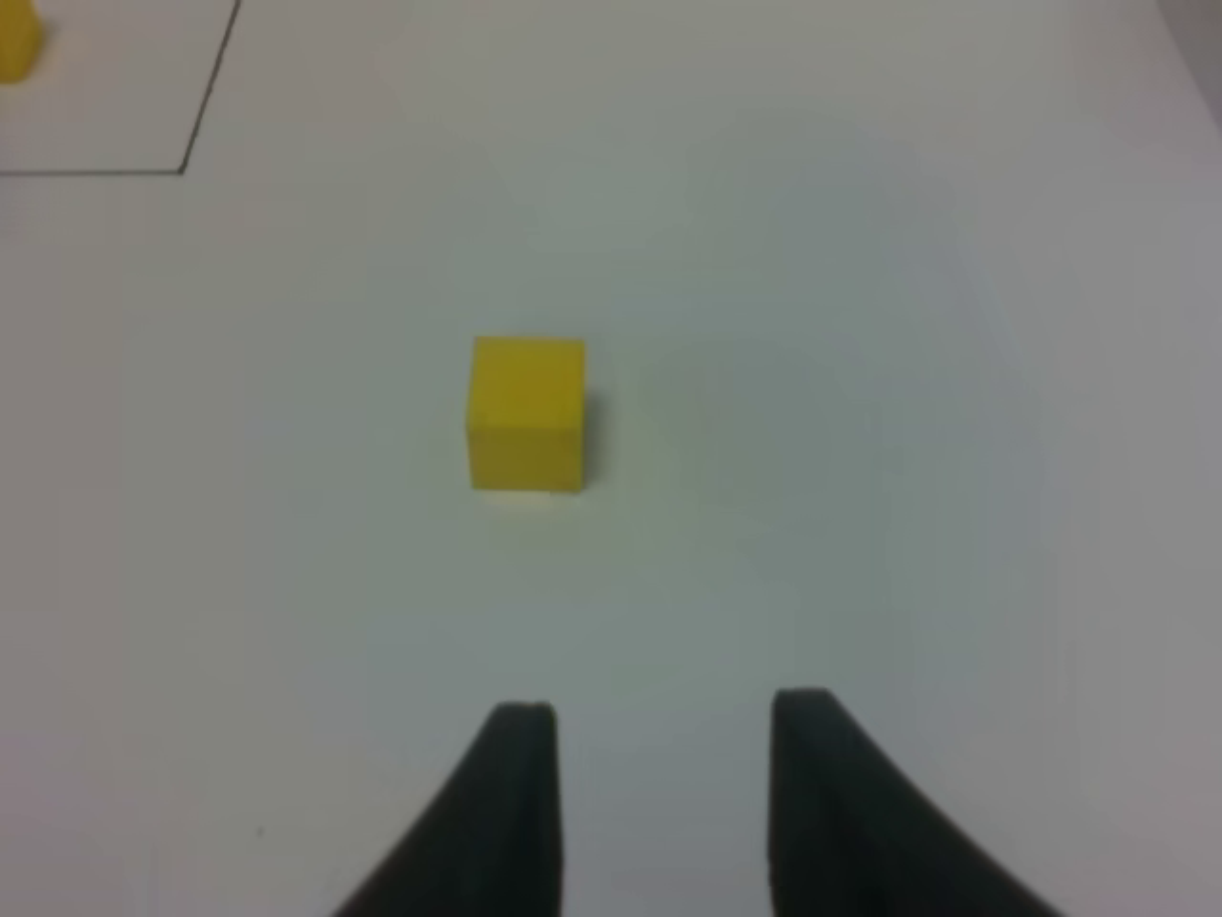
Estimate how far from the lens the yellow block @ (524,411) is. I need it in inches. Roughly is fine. Looks like 15 in.
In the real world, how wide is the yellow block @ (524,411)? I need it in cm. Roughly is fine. Somewhere near 4 cm.
